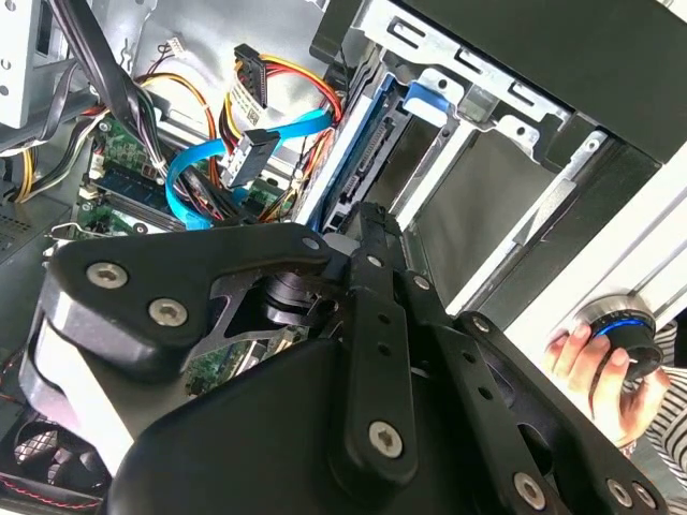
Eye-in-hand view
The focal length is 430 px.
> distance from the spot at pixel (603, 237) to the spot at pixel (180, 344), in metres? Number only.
0.393
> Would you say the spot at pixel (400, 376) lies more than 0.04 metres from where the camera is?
Yes.
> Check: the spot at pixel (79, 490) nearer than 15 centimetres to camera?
No.
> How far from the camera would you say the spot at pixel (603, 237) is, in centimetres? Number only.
36.6
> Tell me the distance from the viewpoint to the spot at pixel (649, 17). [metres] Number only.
0.128
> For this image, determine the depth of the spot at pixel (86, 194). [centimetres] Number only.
31.3
